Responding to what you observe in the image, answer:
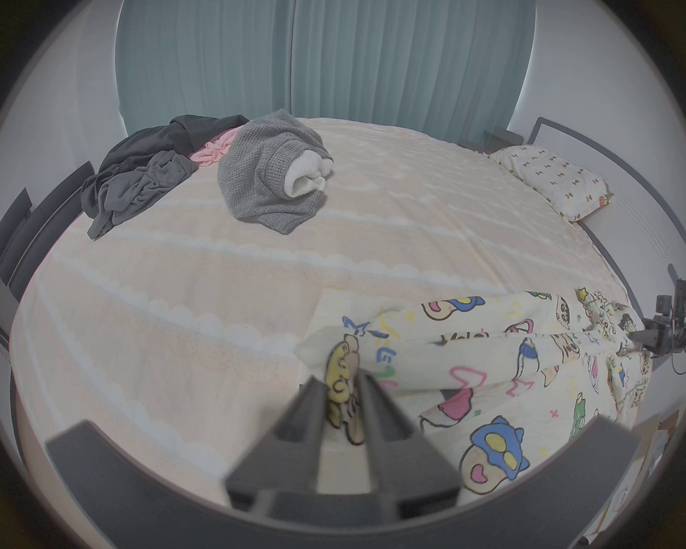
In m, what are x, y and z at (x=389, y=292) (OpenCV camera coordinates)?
(0.037, 0.014, 0.142)

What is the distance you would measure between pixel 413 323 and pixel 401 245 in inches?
3.71

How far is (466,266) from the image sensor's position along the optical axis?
6.66 inches

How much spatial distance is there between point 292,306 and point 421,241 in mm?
146

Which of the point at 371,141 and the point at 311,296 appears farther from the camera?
the point at 371,141

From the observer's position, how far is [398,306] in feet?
0.379

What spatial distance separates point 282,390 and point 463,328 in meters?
0.122

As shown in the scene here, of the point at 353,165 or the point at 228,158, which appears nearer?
the point at 228,158

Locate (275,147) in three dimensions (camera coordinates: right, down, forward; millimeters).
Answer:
(-67, -129, 159)

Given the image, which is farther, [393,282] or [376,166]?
[376,166]

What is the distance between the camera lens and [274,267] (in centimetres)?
14.9

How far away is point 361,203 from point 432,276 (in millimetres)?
127

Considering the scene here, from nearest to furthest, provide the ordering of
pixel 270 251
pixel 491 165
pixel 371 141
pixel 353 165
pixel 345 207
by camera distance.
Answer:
1. pixel 270 251
2. pixel 345 207
3. pixel 353 165
4. pixel 371 141
5. pixel 491 165

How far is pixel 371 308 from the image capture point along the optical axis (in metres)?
0.107

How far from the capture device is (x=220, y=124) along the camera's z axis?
0.313m

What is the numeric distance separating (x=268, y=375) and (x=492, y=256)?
25.4 cm

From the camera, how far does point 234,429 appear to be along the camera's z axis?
0.072 meters

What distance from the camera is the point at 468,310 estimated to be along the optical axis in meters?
0.119

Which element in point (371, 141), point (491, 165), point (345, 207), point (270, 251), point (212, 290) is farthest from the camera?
point (491, 165)

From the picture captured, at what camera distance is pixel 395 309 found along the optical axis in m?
0.113

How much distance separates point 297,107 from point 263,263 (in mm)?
1436

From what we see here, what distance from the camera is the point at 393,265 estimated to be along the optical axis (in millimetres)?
162

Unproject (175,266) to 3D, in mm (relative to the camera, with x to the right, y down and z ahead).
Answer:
(-156, -8, 138)
